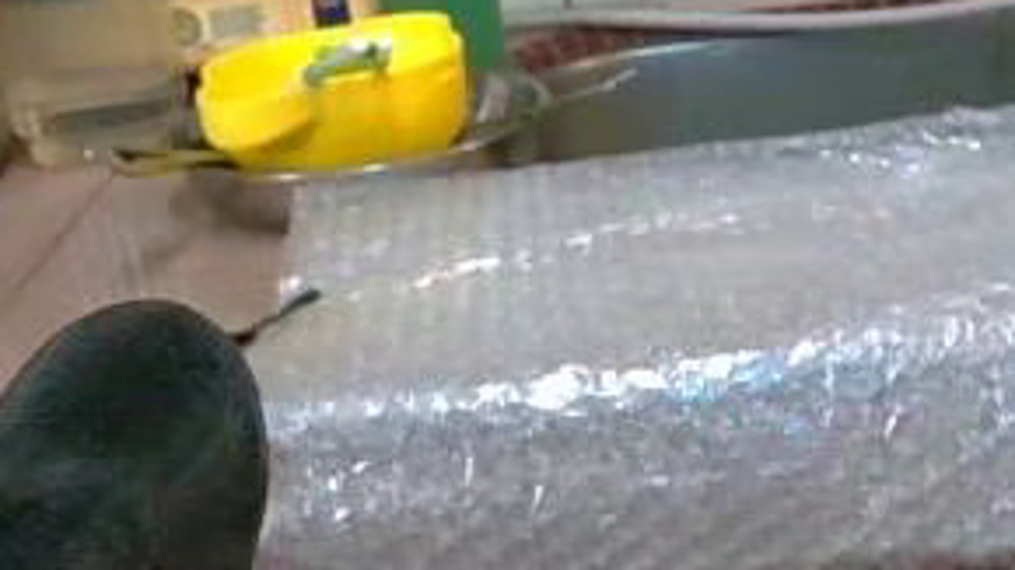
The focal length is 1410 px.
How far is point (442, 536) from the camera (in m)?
0.393
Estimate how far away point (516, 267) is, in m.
0.460
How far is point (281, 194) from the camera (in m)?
0.543
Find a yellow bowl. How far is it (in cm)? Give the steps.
Location: (362, 92)
Edges: (204, 122), (465, 74)
Size in the image = sqrt((465 - 204)^2 + (122 - 74)^2) = 265 px
True size: about 10.5 cm
Distance from the camera = focal length * true size / size in the image = 1410 * 10.5 / 265 = 55.9 cm
